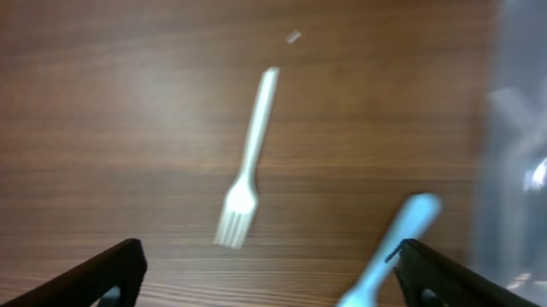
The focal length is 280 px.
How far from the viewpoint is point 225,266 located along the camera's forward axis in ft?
0.915

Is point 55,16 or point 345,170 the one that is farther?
point 55,16

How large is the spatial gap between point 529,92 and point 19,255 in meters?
0.534

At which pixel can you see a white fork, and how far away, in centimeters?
(248,162), 26.5 centimeters

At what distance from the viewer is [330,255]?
0.868ft

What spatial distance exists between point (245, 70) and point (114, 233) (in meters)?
0.218

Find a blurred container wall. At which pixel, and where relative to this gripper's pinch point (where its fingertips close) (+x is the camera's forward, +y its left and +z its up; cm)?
[517, 153], offset (14.3, -21.2, 3.4)

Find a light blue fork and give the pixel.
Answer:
(395, 246)

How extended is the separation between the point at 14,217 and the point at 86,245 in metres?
0.091

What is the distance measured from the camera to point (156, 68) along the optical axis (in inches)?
10.74

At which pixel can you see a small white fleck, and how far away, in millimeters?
(293, 37), 255 millimeters

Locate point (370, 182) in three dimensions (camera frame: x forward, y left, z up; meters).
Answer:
(0.255, -0.089, -0.026)

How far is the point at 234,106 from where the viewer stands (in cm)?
26.6

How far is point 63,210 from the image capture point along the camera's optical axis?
0.974 feet

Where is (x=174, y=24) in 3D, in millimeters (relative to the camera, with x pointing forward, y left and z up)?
(267, 96, 126)

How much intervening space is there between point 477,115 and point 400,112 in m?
0.065

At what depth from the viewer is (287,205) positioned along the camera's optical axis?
266mm

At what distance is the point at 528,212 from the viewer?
0.240 metres

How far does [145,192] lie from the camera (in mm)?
283

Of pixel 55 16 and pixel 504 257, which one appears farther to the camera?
pixel 55 16

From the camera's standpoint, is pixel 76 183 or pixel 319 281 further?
pixel 76 183
